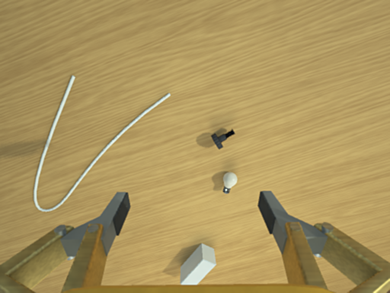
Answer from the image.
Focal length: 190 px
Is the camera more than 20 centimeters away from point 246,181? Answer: yep
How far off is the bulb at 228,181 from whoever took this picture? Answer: roughly 35.9 centimeters
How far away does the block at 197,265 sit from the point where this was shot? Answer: roughly 41.9 centimeters
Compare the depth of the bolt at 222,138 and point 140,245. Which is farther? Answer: point 140,245
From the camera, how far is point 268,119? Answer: roughly 34.2 centimeters
